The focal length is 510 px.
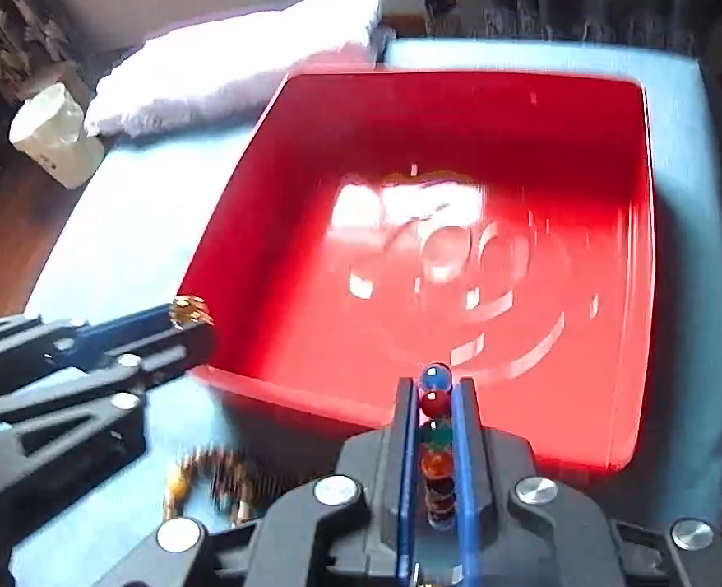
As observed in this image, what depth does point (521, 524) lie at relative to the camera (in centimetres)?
7.5

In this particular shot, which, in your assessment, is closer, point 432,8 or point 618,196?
point 618,196

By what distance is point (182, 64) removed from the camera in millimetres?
463

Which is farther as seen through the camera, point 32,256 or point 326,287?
point 32,256

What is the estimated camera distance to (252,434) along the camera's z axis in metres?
0.301

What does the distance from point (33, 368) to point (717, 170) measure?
1.344 ft

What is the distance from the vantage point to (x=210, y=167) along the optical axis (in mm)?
425

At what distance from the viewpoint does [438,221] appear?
0.328 metres

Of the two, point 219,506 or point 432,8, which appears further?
point 432,8

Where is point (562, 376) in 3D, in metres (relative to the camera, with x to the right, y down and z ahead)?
(0.110, 0.047, 0.259)

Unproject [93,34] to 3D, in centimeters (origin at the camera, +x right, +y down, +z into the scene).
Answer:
(-95.3, -85.2, 139.1)

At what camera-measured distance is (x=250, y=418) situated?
30.6cm

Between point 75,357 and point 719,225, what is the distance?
358 millimetres

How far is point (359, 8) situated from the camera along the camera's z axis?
1.328ft

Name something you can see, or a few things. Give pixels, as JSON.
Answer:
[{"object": "multicolored bead bracelet", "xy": [435, 440]}]

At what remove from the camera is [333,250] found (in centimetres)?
34.3

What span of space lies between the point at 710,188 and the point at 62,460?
1.202ft

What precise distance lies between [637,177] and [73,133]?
1487 millimetres
